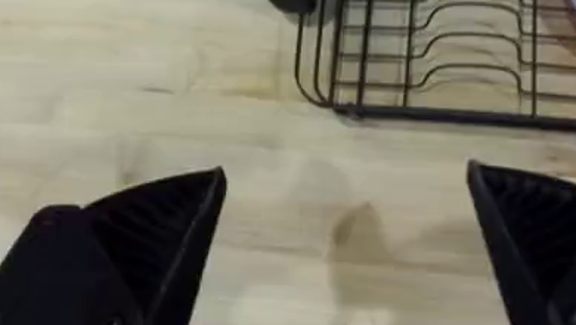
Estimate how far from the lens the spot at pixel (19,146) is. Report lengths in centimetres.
53.7
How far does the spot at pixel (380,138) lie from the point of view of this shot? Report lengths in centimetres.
47.7
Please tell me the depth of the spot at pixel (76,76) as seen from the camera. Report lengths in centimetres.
53.9
